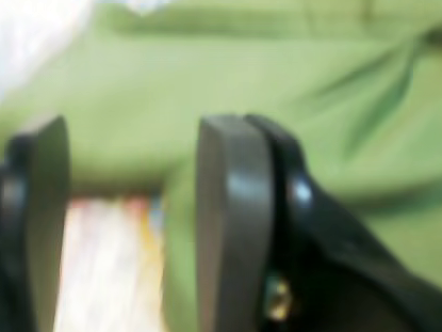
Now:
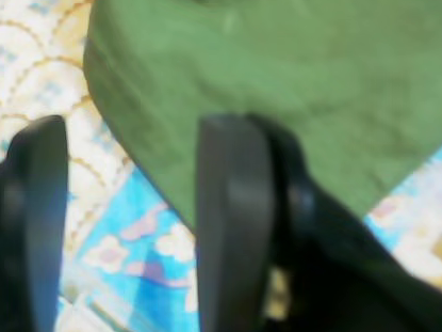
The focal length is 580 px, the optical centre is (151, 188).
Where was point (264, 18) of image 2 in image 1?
hidden
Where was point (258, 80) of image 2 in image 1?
hidden
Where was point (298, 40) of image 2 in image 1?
hidden
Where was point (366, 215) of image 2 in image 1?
out of view
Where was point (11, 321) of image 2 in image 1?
on the gripper
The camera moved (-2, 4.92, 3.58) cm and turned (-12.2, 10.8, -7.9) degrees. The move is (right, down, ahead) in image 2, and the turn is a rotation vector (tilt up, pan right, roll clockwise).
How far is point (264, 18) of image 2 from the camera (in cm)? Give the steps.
In image 1: hidden, so can't triangulate
Depth by eye ≈ 21.3 cm
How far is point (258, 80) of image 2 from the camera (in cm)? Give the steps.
In image 1: hidden, so can't triangulate
Depth by eye ≈ 20.8 cm
